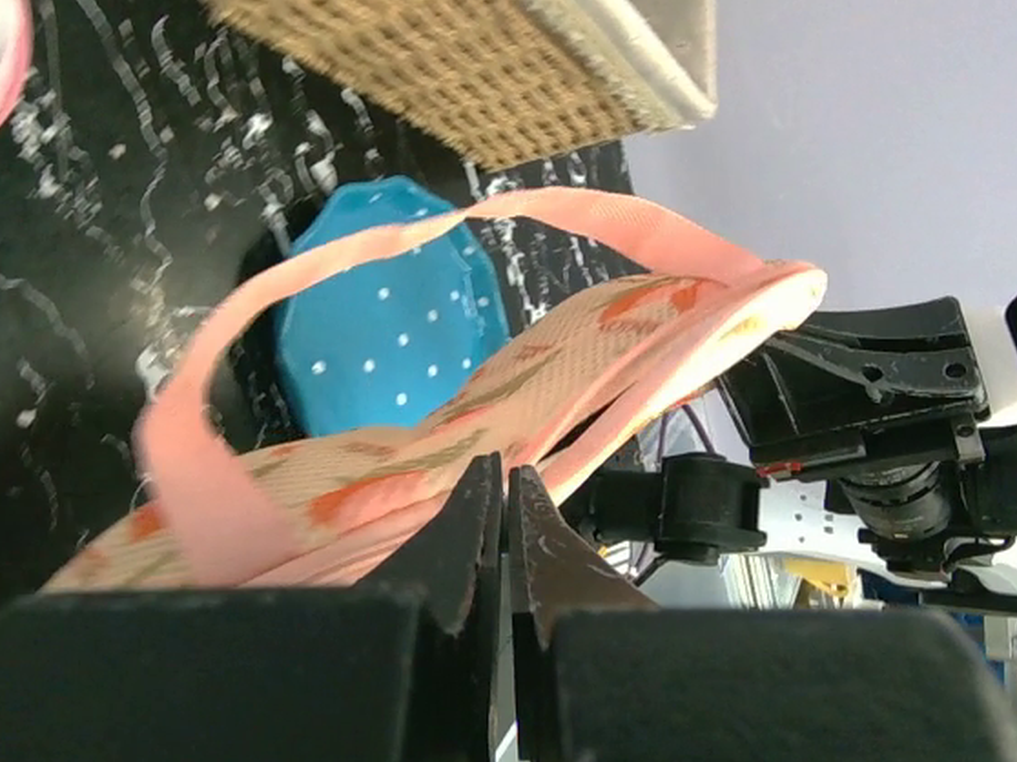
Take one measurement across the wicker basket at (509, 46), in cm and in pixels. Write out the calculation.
Actual span ≈ 26.5 cm
Opposite edges: (285, 52), (711, 52)
Span in pixels = 711 - 285 = 426 px
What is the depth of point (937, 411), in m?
0.30
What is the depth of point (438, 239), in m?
0.48
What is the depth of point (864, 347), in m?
0.31
